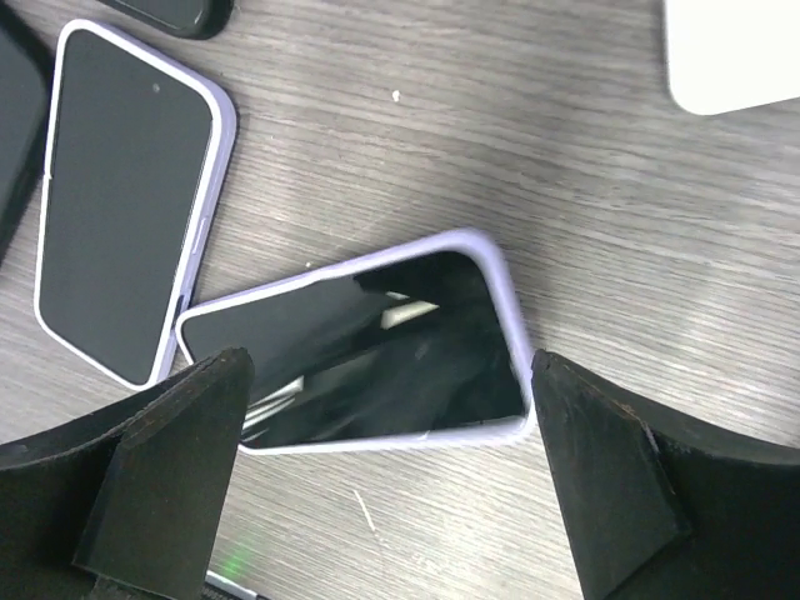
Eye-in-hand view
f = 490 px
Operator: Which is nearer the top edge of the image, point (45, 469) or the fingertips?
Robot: The fingertips.
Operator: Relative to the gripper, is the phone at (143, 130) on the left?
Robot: Yes.
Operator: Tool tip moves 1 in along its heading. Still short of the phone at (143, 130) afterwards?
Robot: Yes.
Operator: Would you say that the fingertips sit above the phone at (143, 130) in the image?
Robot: No.
